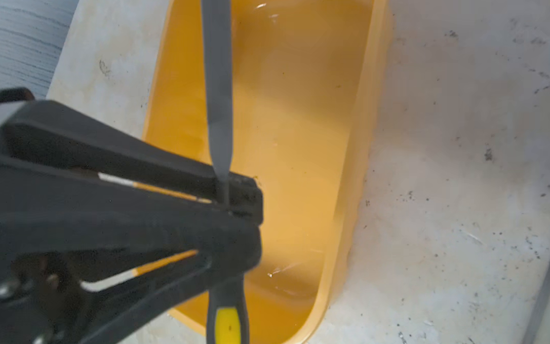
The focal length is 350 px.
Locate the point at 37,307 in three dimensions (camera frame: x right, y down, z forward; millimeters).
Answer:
(-59, 31, 81)

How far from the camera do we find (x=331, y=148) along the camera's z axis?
25.0cm

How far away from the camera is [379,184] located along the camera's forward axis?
23.3 cm

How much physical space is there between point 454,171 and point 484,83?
0.05 metres

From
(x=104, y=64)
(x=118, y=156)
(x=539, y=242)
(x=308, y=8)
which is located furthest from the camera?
(x=104, y=64)

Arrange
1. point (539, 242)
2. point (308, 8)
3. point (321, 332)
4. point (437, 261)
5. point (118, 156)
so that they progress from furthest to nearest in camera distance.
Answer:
point (308, 8)
point (321, 332)
point (437, 261)
point (539, 242)
point (118, 156)

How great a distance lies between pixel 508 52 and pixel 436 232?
10.3 cm

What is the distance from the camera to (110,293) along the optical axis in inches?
3.95

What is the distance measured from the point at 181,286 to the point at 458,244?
0.563 feet

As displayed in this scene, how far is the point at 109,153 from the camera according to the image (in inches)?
3.62

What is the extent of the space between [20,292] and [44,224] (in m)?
0.02

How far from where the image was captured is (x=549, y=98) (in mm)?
196

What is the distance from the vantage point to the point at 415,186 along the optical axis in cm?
22.4

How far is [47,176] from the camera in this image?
73mm

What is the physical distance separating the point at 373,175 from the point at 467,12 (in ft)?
0.35

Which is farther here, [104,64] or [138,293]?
[104,64]

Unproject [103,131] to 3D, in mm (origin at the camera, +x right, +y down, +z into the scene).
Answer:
(-50, -11, 95)

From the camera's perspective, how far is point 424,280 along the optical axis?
0.716 ft

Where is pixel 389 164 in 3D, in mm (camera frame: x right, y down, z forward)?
(72, -5, 232)

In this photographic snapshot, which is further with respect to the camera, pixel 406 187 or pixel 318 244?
pixel 318 244

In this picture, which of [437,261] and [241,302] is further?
[437,261]

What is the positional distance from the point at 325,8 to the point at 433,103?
10.2cm

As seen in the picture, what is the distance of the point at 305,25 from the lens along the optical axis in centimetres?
26.7
